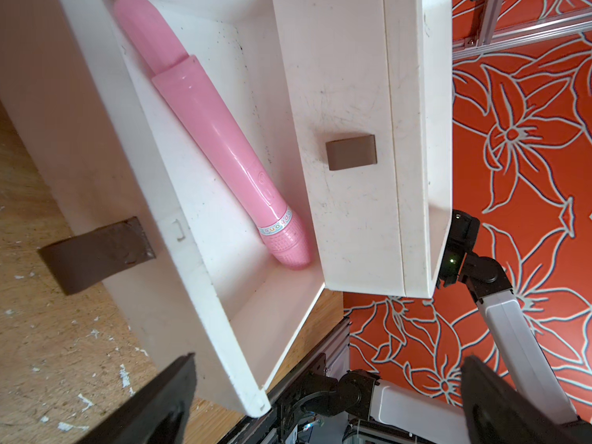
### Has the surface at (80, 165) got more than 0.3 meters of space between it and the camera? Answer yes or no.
no

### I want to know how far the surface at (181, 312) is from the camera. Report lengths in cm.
That's 15 centimeters.

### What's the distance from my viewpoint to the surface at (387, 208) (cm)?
20 centimeters from the camera.

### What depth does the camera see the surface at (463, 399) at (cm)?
It's about 8 centimeters away.

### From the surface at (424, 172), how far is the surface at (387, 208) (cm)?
Estimated: 4 centimeters.

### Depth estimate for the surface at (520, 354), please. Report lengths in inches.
I'd estimate 15 inches.

